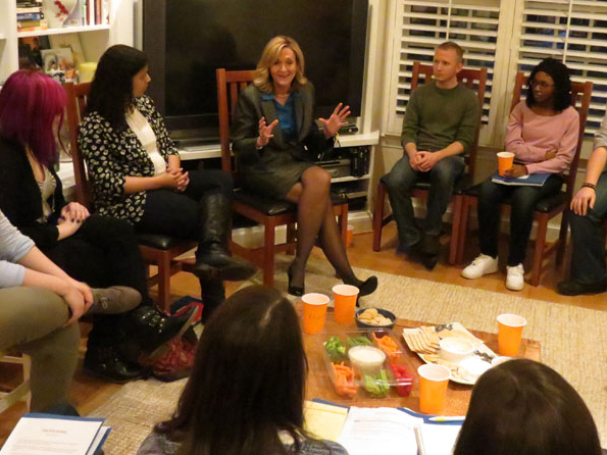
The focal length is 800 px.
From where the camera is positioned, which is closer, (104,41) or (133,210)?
(133,210)

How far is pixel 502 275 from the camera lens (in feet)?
13.1

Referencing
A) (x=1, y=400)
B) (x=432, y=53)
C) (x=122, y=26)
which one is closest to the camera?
(x=1, y=400)

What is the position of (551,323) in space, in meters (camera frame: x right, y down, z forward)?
(1.08, 0.42, 3.44)

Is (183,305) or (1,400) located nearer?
(1,400)

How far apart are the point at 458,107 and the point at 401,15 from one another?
68 centimetres

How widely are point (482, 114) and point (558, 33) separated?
568 mm

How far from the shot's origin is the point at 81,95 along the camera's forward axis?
3158 millimetres

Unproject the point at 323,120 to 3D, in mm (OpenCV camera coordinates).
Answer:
(97, -504, 3770)

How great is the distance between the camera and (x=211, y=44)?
12.6 ft

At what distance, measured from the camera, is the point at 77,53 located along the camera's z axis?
372 centimetres

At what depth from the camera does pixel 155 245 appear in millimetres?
3089

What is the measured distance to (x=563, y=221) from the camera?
4.12 metres

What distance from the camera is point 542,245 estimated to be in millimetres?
3788

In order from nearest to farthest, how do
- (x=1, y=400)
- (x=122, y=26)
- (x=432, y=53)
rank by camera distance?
(x=1, y=400), (x=122, y=26), (x=432, y=53)

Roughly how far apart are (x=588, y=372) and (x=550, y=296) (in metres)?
0.77

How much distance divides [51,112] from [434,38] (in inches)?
94.9

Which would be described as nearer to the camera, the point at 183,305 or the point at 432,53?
the point at 183,305

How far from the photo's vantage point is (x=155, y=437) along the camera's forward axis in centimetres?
138

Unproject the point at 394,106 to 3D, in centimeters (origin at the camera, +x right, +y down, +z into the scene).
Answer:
(52, -69, 453)

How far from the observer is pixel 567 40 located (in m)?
4.09

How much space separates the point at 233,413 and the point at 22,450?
700 mm

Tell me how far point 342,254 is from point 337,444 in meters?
2.26
